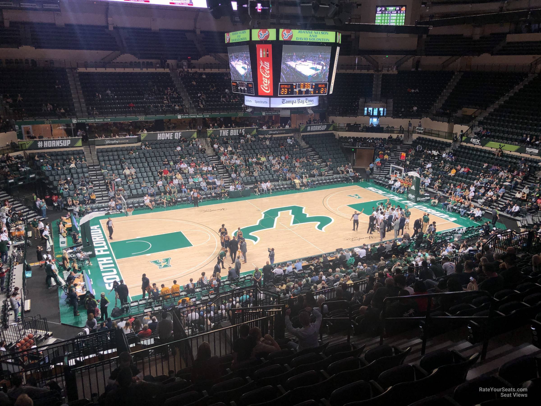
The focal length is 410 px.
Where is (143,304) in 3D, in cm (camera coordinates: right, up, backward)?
(-455, -365, -1479)

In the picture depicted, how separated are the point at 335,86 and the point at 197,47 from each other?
1425 centimetres

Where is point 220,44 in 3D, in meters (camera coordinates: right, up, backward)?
(-4.97, 15.73, -40.94)

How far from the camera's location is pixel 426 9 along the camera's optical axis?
38.2 m

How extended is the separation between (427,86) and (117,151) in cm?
2930

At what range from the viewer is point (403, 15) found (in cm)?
3781

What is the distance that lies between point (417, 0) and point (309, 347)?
39862 mm

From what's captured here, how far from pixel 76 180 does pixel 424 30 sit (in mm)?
29472

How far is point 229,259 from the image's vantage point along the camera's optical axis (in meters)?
20.3

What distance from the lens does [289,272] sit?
16.5 meters

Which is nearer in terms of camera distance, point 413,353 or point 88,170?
point 413,353

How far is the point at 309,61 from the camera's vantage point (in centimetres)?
2253

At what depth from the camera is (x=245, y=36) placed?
846 inches

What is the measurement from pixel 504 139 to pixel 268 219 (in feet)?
60.9

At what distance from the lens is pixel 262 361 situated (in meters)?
6.44

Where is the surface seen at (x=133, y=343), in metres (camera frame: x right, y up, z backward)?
(-3.61, -3.69, -10.88)

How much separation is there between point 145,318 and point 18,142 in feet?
68.3

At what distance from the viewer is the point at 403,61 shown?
4269 centimetres

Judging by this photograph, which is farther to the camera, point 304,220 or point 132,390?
point 304,220

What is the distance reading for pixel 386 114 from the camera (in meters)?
40.1

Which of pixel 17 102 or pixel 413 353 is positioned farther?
pixel 17 102

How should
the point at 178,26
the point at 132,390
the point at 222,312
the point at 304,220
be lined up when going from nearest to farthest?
1. the point at 132,390
2. the point at 222,312
3. the point at 304,220
4. the point at 178,26

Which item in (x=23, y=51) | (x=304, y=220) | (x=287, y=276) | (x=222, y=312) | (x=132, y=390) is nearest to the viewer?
(x=132, y=390)
